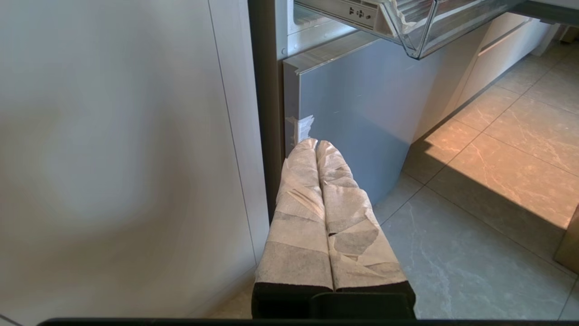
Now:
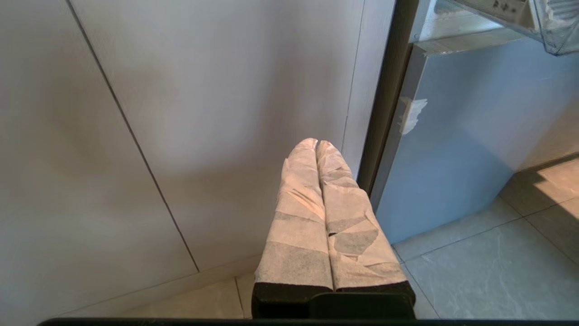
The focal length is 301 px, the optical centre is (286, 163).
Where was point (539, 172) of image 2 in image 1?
[426, 139]
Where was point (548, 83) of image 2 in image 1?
[415, 70]
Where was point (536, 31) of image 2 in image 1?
[394, 36]
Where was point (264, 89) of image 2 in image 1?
[117, 151]
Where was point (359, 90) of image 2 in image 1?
[239, 119]
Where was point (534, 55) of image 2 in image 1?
[397, 49]
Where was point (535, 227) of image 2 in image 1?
[435, 190]
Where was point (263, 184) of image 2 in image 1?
[159, 249]
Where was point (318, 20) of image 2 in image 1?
[160, 57]
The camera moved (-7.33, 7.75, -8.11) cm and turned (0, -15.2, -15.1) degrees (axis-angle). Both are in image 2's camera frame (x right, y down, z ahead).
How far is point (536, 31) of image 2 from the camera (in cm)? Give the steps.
Same point in image 1: (394, 36)
Lens distortion: small
Corrected for the turn = (394, 36) rotated by (0, 15.2, 15.1) degrees = (532, 65)
Disparity in y = 65 - 31 = 34 px
Pixels from centre = 65 - 163 = -98 px
Depth = (focal length × move down - pixels from centre × move ahead) / disparity = (301 × 7.75 - (-98) × (-8.11)) / 34 = (2332.75 - 794.78) / 34 = 1537.97 / 34 = 45.2 cm
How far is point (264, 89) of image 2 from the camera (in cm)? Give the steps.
Same point in image 1: (117, 151)
Lens distortion: small
Corrected for the turn = (117, 151) rotated by (0, 15.2, 15.1) degrees = (217, 123)
Disparity in x = 217 - 264 = -47 px
Pixels from centre = 217 - 286 = -69 px
Depth = (focal length × move right - pixels from centre × move ahead) / disparity = (301 × (-7.33) - (-69) × (-8.11)) / (-47) = (-2206.33 - 559.59) / (-47) = -2765.92 / (-47) = 58.8 cm
